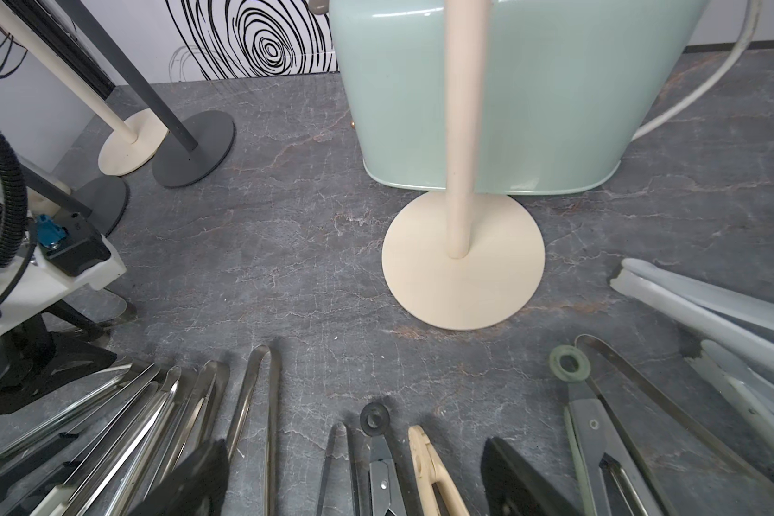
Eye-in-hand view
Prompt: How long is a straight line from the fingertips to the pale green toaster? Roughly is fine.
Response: From the end effector fingertips to the pale green toaster it is 9 in.

